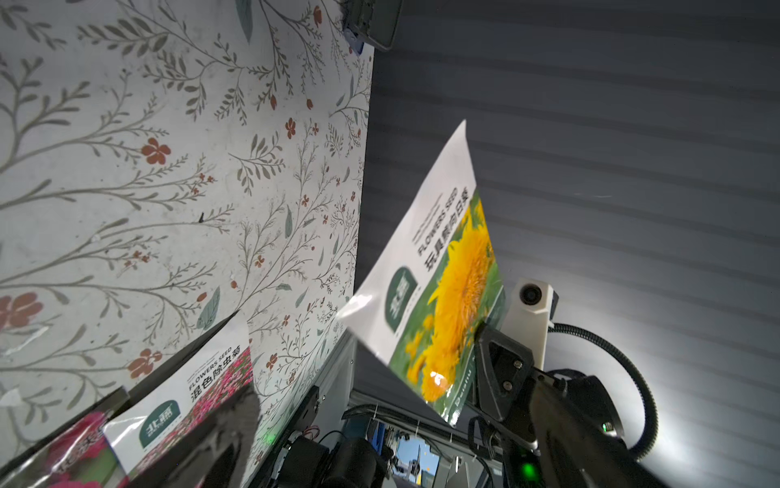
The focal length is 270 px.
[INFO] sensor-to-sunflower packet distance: 0.14 meters
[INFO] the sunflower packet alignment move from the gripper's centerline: Right: 0.02 meters / up: 0.01 meters
